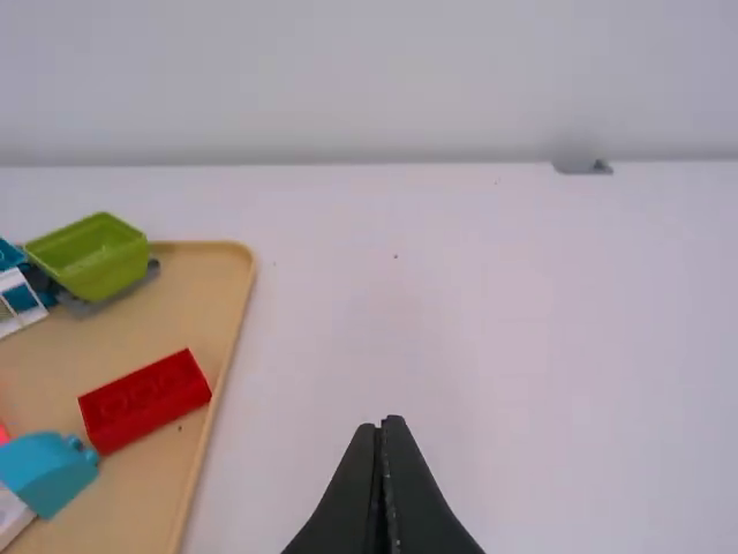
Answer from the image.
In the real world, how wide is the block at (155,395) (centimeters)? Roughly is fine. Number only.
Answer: 4
